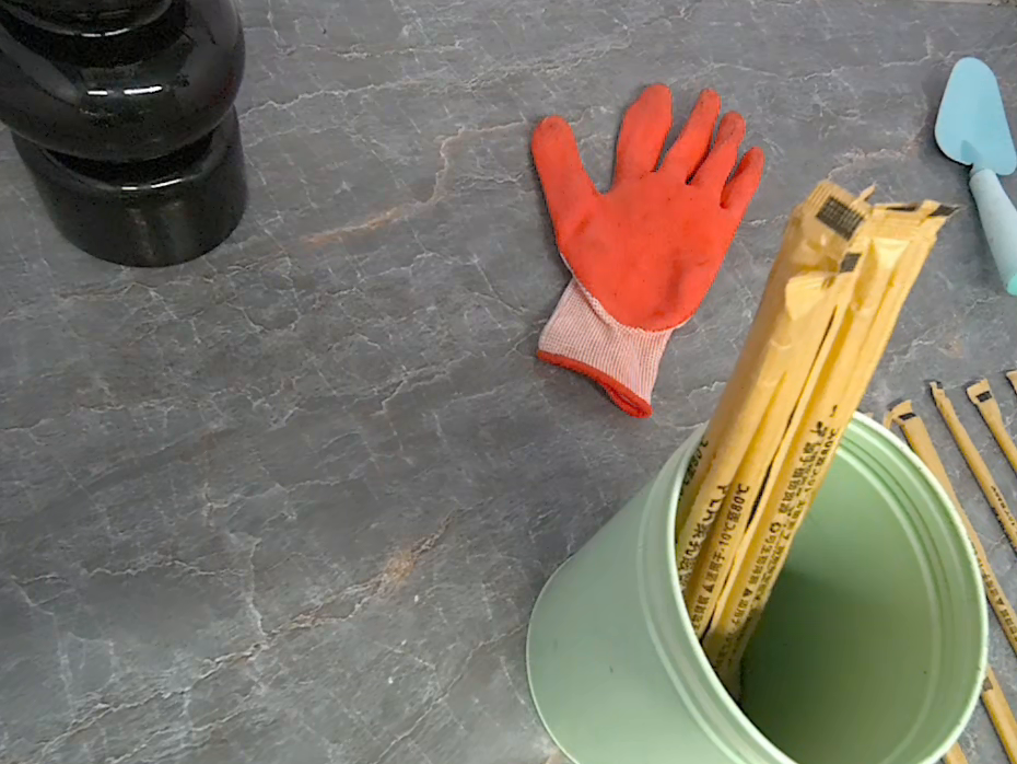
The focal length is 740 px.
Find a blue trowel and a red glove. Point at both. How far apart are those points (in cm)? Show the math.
Blue trowel: at (975, 142), depth ~ 55.4 cm
Red glove: at (641, 239), depth ~ 42.9 cm
Offset in the image plane ~ 28.5 cm
Depth offset = 55.4 - 42.9 = 12.5 cm
Total distance = sqrt(offset in the image plane**2 + depth offset**2) = sqrt(28.5**2 + 12.5**2) = 31.1 cm
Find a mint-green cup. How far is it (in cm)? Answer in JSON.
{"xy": [866, 658], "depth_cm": 25.8}
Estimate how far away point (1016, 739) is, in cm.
38.4
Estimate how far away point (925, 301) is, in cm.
49.3
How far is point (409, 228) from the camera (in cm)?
40.2
